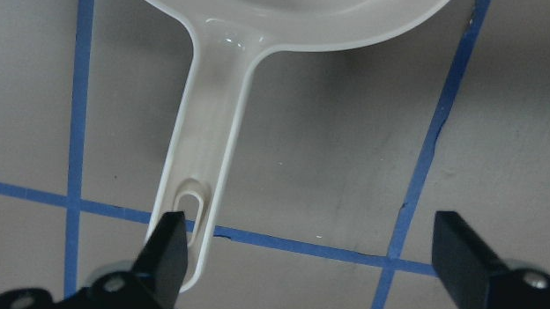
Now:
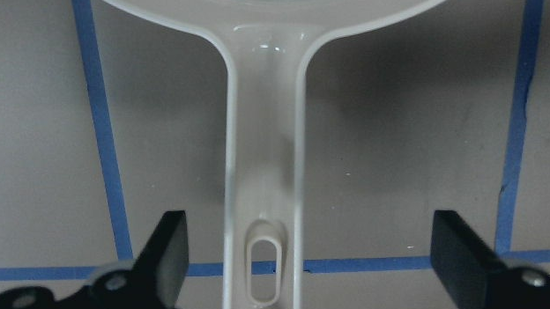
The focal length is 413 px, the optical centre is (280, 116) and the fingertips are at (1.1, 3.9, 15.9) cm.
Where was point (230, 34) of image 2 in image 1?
[202, 24]
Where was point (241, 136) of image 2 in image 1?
[193, 108]
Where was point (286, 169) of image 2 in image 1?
[222, 145]
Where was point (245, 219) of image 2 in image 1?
[180, 174]
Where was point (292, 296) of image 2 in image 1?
[201, 243]
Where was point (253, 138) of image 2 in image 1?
[203, 113]
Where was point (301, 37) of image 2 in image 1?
[259, 41]
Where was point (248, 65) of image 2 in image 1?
[211, 53]
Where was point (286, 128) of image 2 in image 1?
[228, 111]
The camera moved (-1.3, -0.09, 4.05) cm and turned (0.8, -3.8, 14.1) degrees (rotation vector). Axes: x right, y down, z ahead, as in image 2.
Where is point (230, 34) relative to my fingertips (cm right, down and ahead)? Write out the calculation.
Same point in image 1: (202, 24)
Lens distortion: small, but there's too little parallax to triangulate reliably
Estimated depth ≈ 18.1 cm
Right of the camera = (x - centre x) * depth / focal length = (230 - 280) * 18.1 / 413 = -2.2 cm
Down from the camera = (y - centre y) * depth / focal length = (34 - 116) * 18.1 / 413 = -3.6 cm
From the fingertips = (right, down, depth) - fingertips = (-2.2, -3.6, 18.1) - (1.1, 3.9, 15.9) = (-3.3, -7.5, 2.2) cm
If I closed now, would that point be between the fingertips? no
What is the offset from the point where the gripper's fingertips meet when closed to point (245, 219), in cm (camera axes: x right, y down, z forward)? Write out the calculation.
Same point in image 1: (180, 174)
Lens distortion: small
Corrected for the turn = (180, 174) rotated by (-0.8, 3.8, -14.1) degrees = (226, 198)
Parallax in y = 198 - 219 = -21 px
Pixels from centre = 198 - 116 = 82 px
Depth = (focal length * move down - pixels from centre * move ahead) / parallax = (413 * (-0.09) - 82 * 4.05) / (-21) = (-37.17 - 332.1) / (-21) = -369.27 / (-21) = 17.6 cm
Right of the camera = (x - centre x) * depth / focal length = (245 - 280) * 17.6 / 413 = -1.5 cm
Down from the camera = (y - centre y) * depth / focal length = (219 - 116) * 17.6 / 413 = 4.4 cm
From the fingertips = (right, down, depth) - fingertips = (-1.5, 4.4, 17.6) - (1.1, 3.9, 15.9) = (-2.6, 0.5, 1.7) cm
If I closed now, would that point be between the fingertips? maybe
